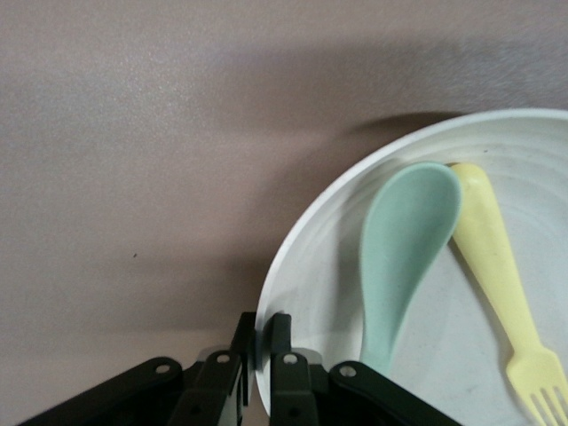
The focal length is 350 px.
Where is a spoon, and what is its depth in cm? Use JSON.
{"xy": [411, 219], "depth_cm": 14.5}
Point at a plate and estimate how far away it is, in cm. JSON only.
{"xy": [453, 351], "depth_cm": 18.1}
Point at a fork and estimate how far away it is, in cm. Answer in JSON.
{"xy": [535, 373], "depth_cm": 17.9}
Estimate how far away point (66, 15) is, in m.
0.132
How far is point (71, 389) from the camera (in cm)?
19.3
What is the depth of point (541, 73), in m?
0.139
